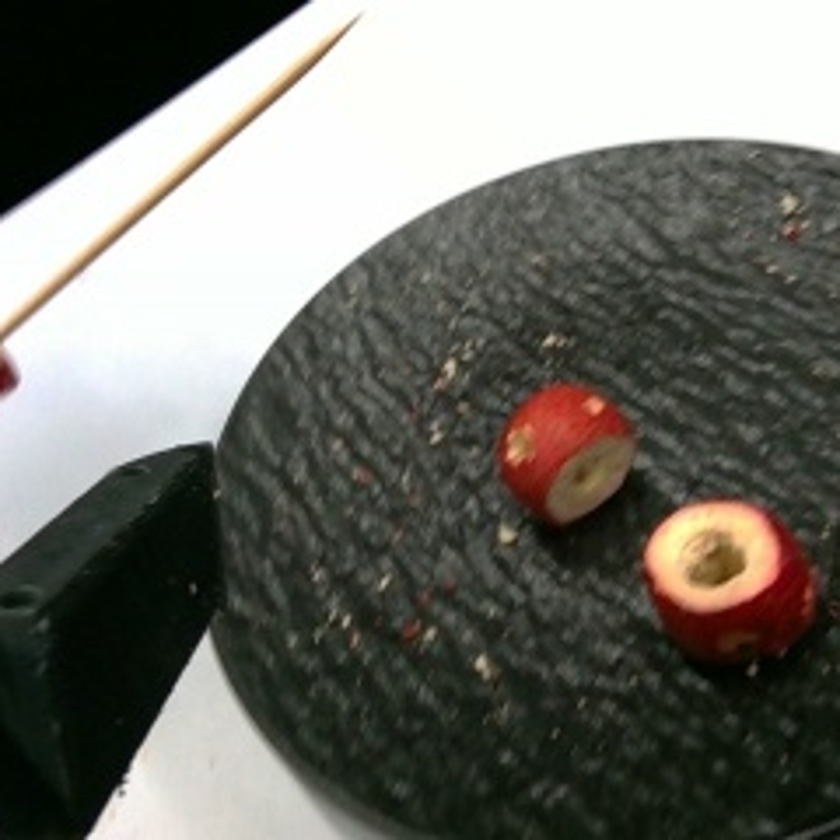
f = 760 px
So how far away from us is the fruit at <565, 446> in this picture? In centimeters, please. 16.0 cm
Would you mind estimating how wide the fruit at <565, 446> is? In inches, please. 1.1 in
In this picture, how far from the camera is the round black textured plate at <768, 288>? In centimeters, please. 20.1 cm
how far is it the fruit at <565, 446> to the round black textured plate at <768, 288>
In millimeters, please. 82 mm
